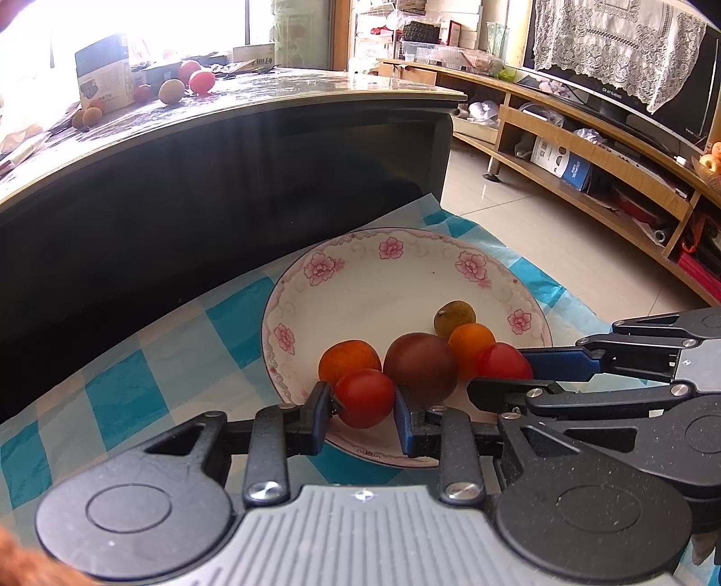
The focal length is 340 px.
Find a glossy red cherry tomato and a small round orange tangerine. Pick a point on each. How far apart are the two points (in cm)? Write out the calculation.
Glossy red cherry tomato: pixel (366, 393), depth: about 14.2 cm
Small round orange tangerine: pixel (346, 357), depth: about 17.7 cm
Offset across the image: about 1.5 cm
Depth offset = 17.7 - 14.2 = 3.5 cm
Straight-line distance = sqrt(offset across the image^2 + depth offset^2) = sqrt(1.5^2 + 3.5^2) = 3.8 cm
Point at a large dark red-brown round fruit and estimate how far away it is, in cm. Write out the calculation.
Location: (419, 361)
Opposite edges: (394, 340), (453, 390)
Size in pixels = sqrt((453 - 394)^2 + (390 - 340)^2) = 77 px
Real size: about 4.2 cm
Depth = focal length * real size / size in pixels = 340 * 4.2 / 77 = 18.5 cm
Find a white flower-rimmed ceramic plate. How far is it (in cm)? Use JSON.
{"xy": [379, 286], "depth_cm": 25.0}
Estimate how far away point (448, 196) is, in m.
1.027
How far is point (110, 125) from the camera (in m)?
0.199
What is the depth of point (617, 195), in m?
0.861
